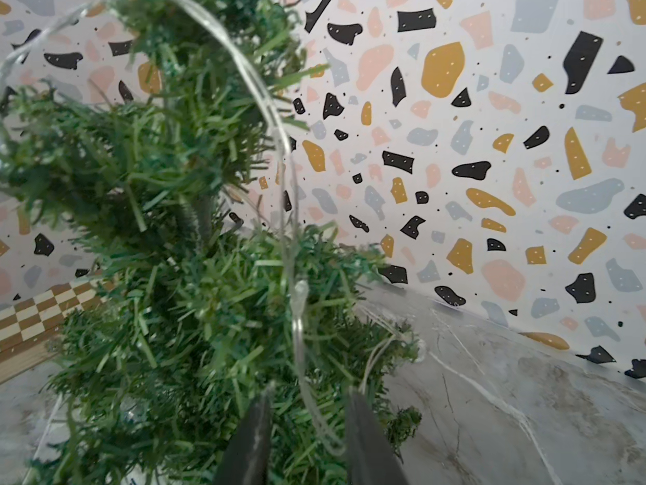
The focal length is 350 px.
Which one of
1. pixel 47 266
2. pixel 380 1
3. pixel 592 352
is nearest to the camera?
pixel 380 1

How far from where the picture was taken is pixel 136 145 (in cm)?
12.9

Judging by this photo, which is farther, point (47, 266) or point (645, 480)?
point (47, 266)

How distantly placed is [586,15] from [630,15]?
3.6 centimetres

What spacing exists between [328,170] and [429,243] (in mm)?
208

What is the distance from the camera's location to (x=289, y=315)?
0.412 ft

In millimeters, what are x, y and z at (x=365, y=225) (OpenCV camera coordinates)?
(75, -31, 632)

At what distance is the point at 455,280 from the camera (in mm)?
578

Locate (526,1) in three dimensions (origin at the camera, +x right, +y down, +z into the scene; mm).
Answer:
(229, -254, 385)

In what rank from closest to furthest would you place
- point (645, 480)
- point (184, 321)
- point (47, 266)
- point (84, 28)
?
point (184, 321) → point (645, 480) → point (84, 28) → point (47, 266)

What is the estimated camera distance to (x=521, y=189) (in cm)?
47.0

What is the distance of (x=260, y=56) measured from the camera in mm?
116

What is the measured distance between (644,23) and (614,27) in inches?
0.88

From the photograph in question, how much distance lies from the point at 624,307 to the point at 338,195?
42.2 cm

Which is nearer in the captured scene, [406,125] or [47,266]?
[406,125]

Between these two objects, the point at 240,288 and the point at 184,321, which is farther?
the point at 184,321

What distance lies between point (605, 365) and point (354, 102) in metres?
0.490

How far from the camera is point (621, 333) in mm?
475

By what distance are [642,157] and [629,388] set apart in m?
0.256

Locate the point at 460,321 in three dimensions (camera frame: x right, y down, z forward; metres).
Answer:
(0.204, 0.107, 0.544)

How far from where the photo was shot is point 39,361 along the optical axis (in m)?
0.484

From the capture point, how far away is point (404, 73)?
0.488 metres

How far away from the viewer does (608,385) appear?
17.91 inches
